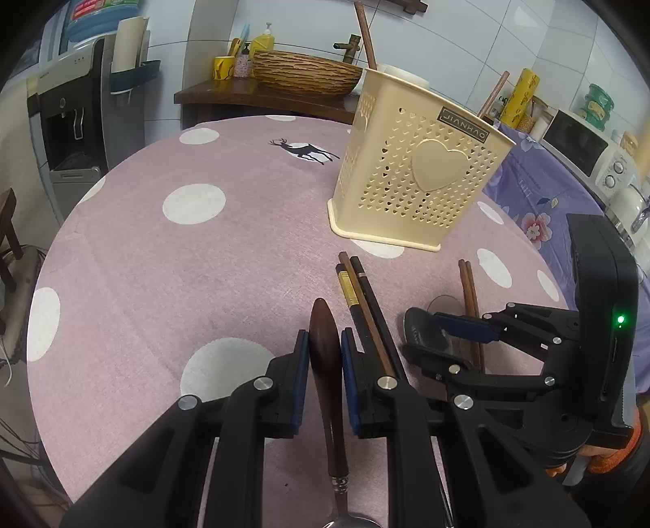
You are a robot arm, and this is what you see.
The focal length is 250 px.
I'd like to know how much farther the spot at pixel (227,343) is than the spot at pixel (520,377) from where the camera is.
0.053 m.
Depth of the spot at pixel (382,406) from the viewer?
0.070 m.
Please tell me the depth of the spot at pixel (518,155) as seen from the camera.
0.716 m.
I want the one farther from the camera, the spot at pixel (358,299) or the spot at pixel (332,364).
The spot at pixel (358,299).
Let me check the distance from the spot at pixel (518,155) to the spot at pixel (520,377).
1.085 m.
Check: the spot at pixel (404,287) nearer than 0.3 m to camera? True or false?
True.
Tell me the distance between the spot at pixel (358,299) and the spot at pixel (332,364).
0.086 m.
